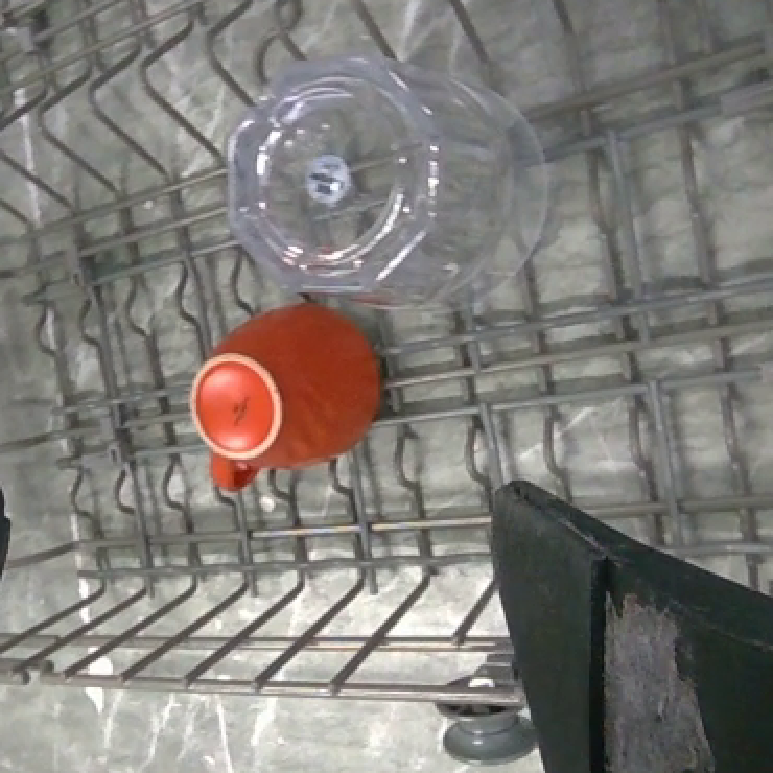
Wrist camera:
### Dragging the dish rack near (703, 372) to the right in the image: away from the centre or toward the centre?
away from the centre

### To slide the dish rack near (703, 372) away from the centre of the photo, which side of it should I push, left or right?
left

